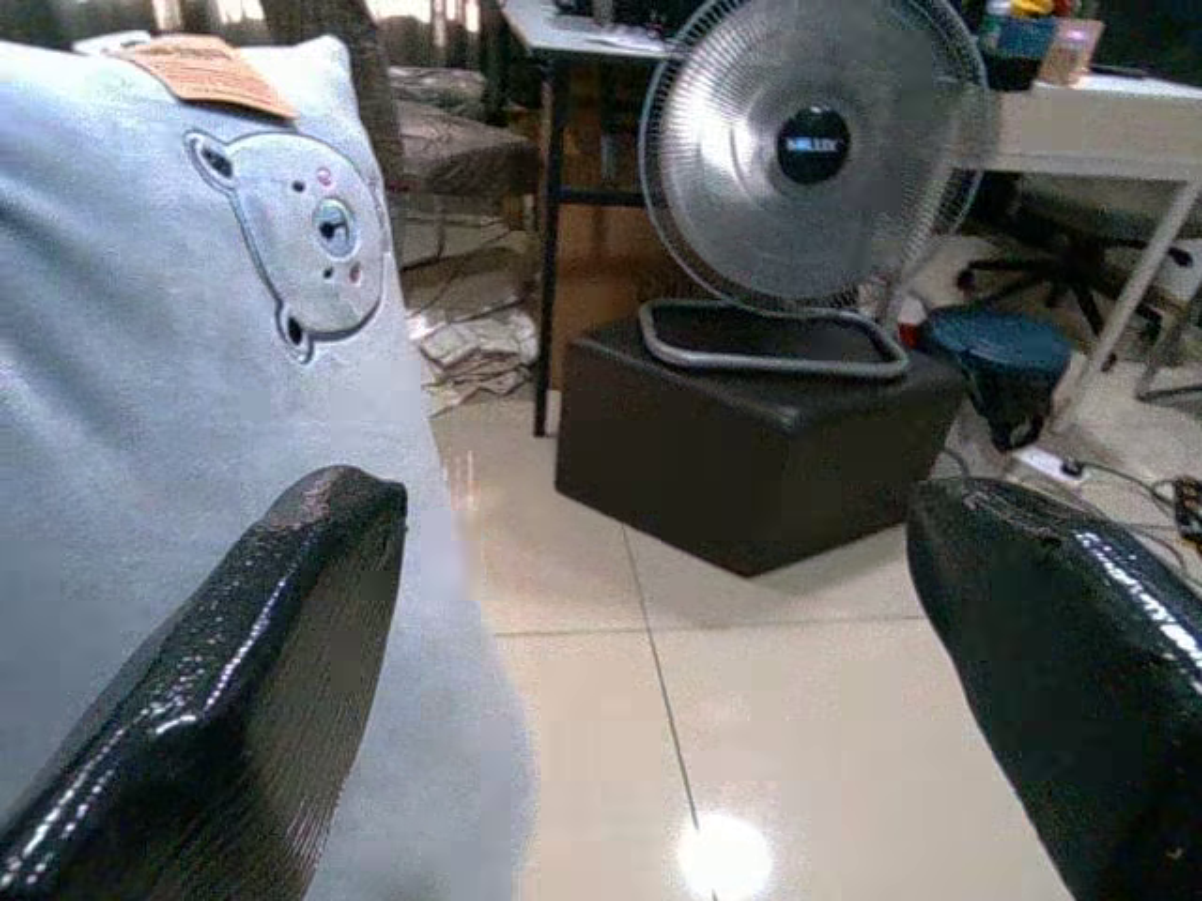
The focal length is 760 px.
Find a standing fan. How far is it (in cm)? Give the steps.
Position in the image: (808, 162)
Opposite edges: (643, 189), (973, 189)
Apparent size = 973 − 643 = 330 px
Actual size ≈ 41.4 cm
Depth = focal length × actual size ÷ apparent size = 760 × 41.4 ÷ 330 = 95.3 cm
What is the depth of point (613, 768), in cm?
87.3
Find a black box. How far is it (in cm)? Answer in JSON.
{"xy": [761, 449], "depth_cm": 97.3}
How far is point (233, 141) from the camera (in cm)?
23.1
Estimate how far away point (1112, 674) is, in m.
0.066
